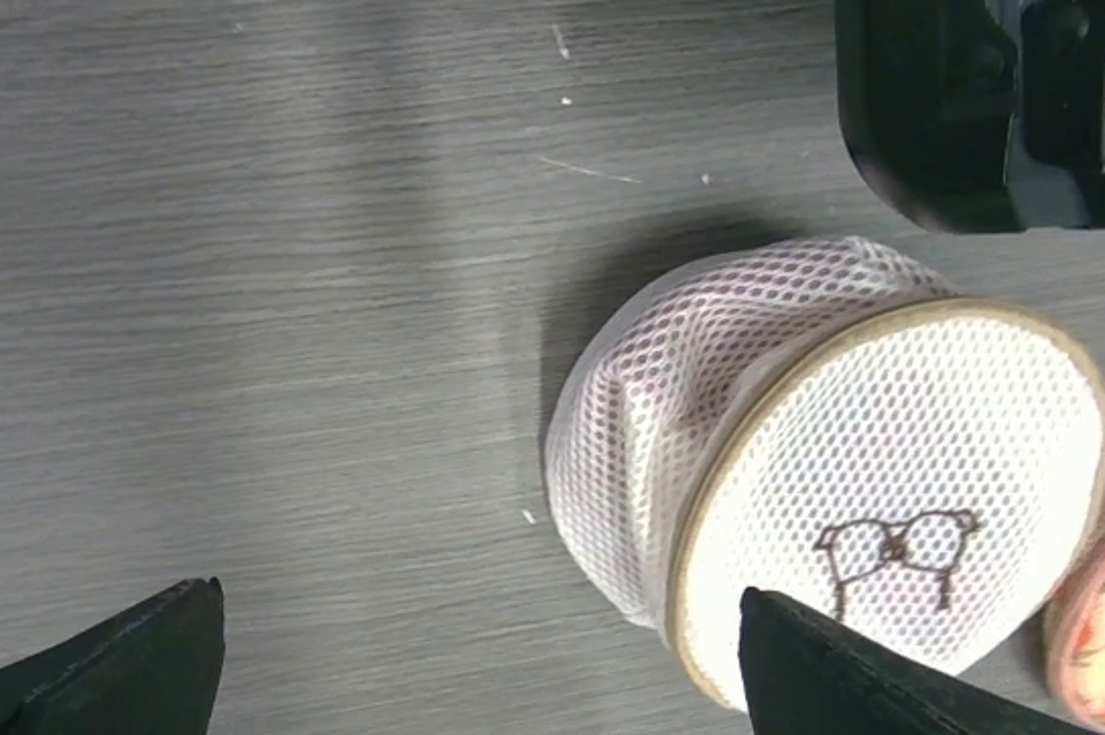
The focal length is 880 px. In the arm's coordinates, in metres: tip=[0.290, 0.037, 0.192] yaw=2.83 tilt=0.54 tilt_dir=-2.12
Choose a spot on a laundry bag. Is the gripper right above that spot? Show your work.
Laundry bag: at (831, 425)
Spot straight below the gripper: (417, 374)
Error right in the image ~ 0.118 m
Error up in the image ~ -0.002 m
Image right, in the arm's axes = (cos(yaw), sin(yaw)) = (cos(2.83), sin(2.83)) = (-0.952, 0.307)
Image up, in the arm's axes = (-sin(yaw), cos(yaw)) = (-0.307, -0.952)
Move = error right * image right + error up * image up = 0.118 * (-0.952, 0.307) + (-0.002) * (-0.307, -0.952) = (-0.112, 0.038) m
Goal = tip + move = (0.290, 0.037) + (-0.112, 0.038) = (0.178, 0.075) m
Length of the move = sqrt((-0.112)**2 + 0.038**2) = 0.118 m
Lined up (within 0.02 m)? 0.118 >= 0.02, so no
